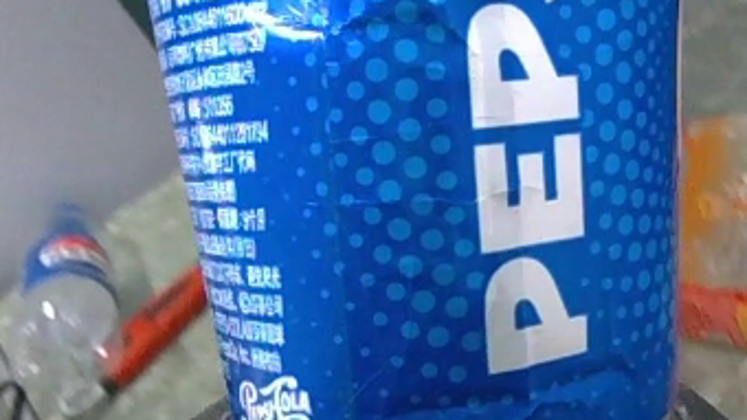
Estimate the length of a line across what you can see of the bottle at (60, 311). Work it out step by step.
Real size ≈ 5.4 cm
Endpoints: (27, 311), (119, 311)
Apparent size = 119 − 27 = 92 px
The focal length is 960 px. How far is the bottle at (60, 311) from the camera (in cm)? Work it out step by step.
Distance = focal length × real size ÷ apparent size = 960 × 5.4 ÷ 92 = 56.3 cm
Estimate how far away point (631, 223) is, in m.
0.102
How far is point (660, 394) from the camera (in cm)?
11.1
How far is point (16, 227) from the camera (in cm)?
74.4
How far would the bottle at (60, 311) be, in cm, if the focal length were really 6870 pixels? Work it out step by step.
Distance = focal length × real size ÷ apparent size = 6870 × 5.4 ÷ 92 = 403.2 cm
